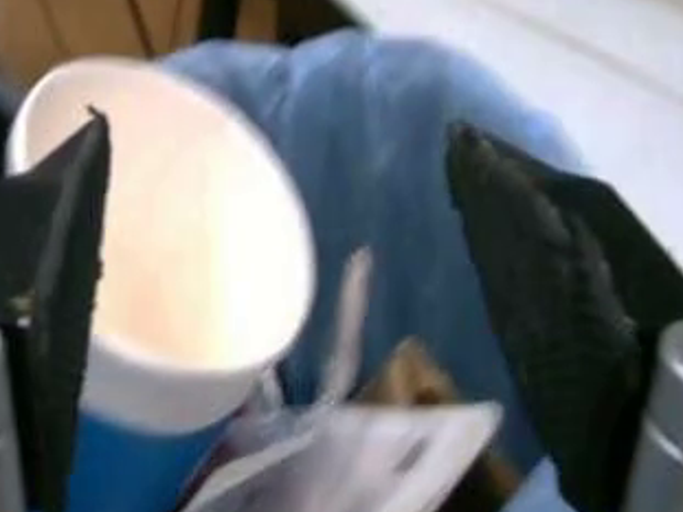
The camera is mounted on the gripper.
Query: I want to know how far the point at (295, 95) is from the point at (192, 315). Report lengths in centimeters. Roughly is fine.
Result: About 9 cm.
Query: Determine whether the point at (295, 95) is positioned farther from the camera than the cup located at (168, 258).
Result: Yes.
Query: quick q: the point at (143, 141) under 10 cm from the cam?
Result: No.
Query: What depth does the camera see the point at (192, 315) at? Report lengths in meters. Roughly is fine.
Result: About 0.20 m.
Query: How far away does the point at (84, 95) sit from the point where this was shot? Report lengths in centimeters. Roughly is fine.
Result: About 20 cm.
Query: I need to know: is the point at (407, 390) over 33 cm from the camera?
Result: No.
